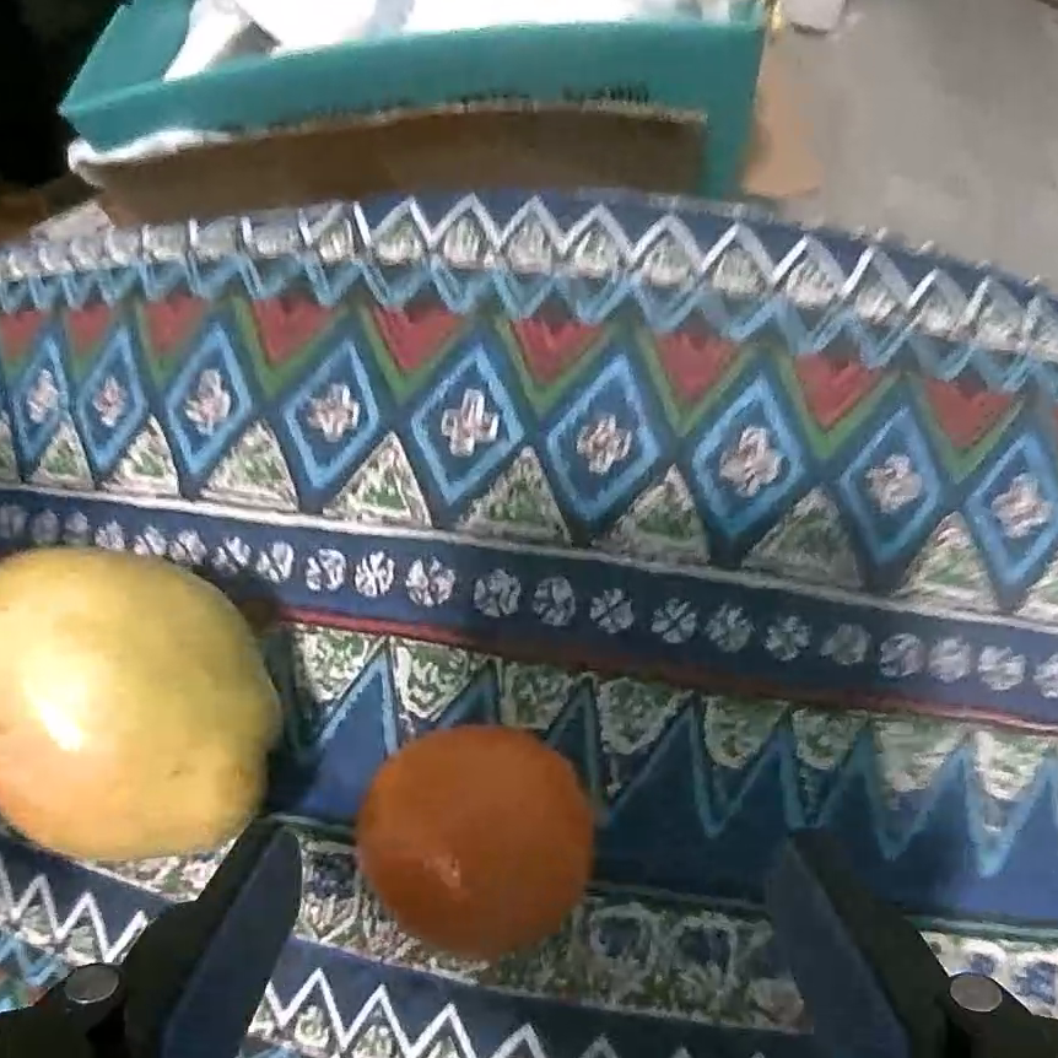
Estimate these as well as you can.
Which direction, right or left, must x grow across the image so that the yellow-green fruit at 112,692 gets a smaller x than the small orange at 473,831?
Options: right | left
-> right
If this photo were flipped left to right, would the small orange at 473,831 appear to the right or left of the yellow-green fruit at 112,692?
Options: right | left
-> left
